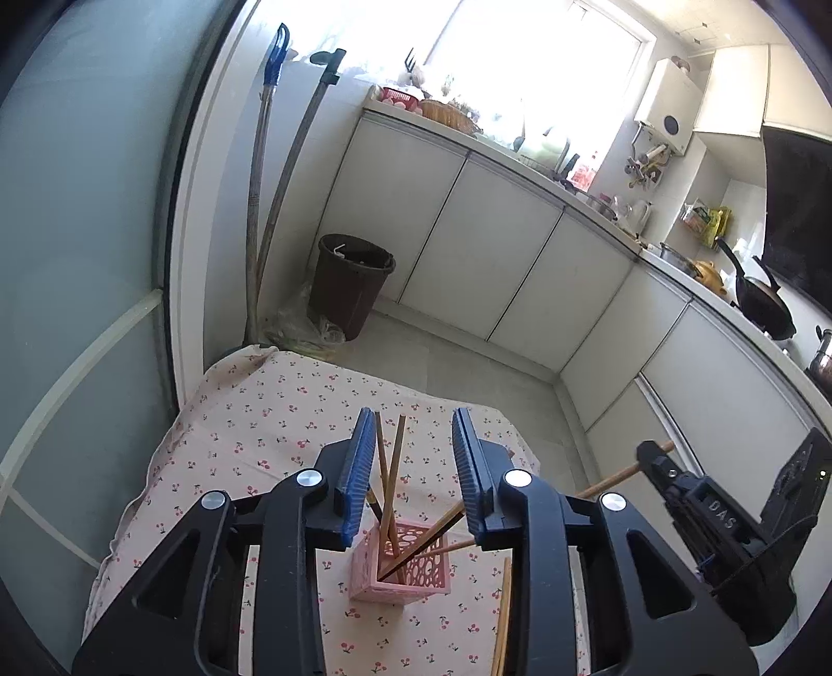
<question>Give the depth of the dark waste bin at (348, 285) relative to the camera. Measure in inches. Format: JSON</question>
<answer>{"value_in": 36.8}</answer>
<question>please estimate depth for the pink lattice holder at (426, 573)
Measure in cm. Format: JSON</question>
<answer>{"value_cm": 26.8}</answer>
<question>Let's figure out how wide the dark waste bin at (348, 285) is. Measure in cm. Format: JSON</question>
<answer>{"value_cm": 21.6}</answer>
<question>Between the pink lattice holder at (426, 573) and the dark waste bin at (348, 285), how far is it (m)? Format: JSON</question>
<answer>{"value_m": 0.809}</answer>
